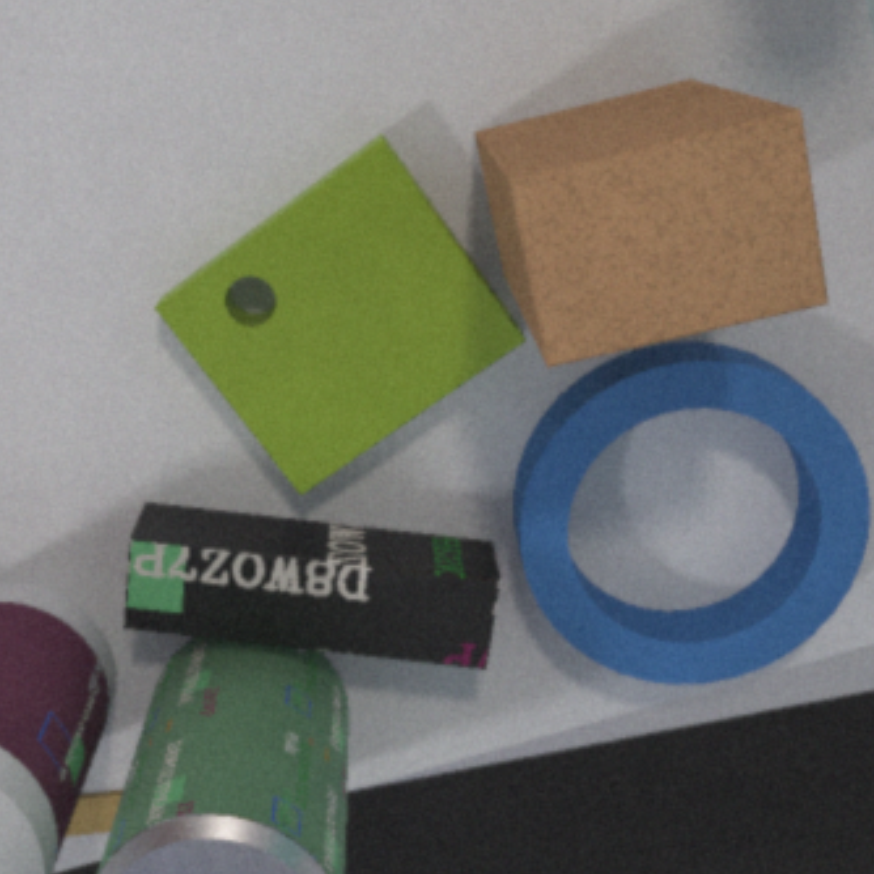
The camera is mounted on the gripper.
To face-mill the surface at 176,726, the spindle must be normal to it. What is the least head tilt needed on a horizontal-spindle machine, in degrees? 0 deg.
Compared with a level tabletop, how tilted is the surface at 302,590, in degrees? 0 deg.
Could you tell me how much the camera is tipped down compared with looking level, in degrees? 72 deg.
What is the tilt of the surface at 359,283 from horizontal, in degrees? 0 deg.
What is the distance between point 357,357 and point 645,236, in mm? 125 mm.
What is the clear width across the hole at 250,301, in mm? 15 mm.
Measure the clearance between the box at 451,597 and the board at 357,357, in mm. 14 mm.
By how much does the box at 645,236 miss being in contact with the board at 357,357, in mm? 5 mm.
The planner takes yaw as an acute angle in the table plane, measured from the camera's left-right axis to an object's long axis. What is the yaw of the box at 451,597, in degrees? 8 deg.
